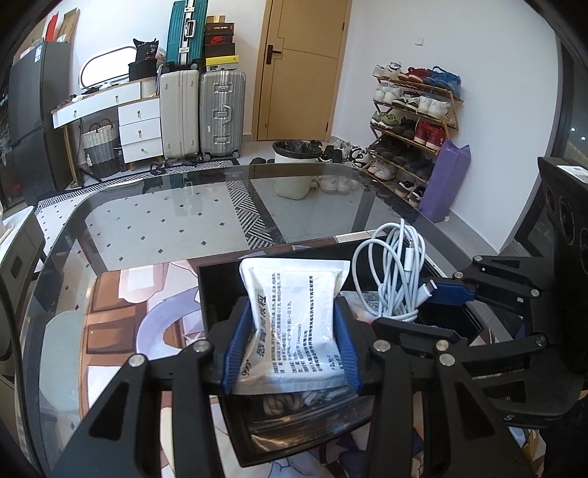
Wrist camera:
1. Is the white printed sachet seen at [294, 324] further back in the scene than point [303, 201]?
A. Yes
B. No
B
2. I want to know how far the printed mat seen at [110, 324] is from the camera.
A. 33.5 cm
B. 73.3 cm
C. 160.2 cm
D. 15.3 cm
D
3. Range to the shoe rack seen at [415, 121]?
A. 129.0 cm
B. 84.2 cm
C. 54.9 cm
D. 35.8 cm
A
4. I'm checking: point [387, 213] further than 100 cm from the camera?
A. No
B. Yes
A
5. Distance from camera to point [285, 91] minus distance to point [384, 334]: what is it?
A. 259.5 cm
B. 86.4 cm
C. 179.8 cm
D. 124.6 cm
C
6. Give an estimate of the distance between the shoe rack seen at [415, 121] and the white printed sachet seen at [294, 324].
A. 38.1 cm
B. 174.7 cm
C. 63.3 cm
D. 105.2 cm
B
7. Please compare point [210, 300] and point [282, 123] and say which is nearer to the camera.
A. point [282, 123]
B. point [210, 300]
B
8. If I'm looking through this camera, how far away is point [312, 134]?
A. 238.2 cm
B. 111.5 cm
A
